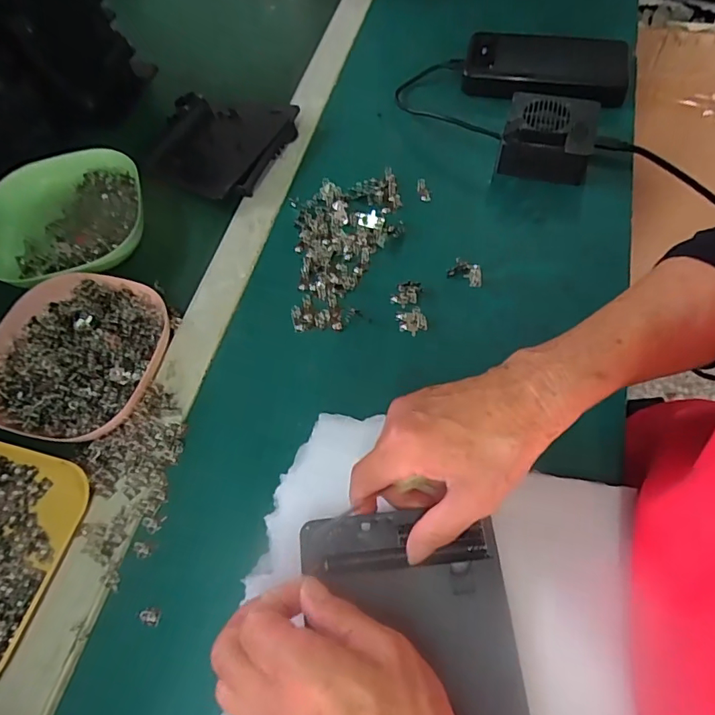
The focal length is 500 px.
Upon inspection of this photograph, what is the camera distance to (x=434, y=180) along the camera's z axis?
1.479 feet

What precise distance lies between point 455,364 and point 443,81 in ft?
1.056

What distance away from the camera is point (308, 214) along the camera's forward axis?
437 millimetres

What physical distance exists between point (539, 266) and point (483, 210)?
0.243 ft

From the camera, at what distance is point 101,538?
32.5 cm

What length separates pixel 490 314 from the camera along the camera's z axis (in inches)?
15.35

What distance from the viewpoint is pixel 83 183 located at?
46.5cm

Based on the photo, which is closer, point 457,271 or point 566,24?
point 457,271

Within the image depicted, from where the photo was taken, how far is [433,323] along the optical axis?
0.387m

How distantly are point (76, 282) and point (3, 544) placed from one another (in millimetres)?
203

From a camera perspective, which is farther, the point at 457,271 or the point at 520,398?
the point at 457,271

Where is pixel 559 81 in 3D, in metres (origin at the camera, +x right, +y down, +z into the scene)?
(0.193, -0.264, 0.474)

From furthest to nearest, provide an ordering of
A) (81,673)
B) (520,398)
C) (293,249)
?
(293,249) > (81,673) > (520,398)

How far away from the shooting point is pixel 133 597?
1.014 ft

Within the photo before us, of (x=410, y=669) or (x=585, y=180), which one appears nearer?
(x=410, y=669)

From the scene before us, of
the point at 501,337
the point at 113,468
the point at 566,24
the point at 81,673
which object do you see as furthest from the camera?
the point at 566,24

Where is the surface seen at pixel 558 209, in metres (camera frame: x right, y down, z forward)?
(0.175, -0.129, 0.432)

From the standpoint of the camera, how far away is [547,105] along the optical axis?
42.7cm

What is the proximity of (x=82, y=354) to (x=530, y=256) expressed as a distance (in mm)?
359

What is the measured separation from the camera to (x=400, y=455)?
0.843 ft

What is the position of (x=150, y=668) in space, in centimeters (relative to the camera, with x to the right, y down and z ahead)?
(-12.2, 18.3, 29.2)

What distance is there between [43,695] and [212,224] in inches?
13.86

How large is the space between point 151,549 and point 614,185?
466mm
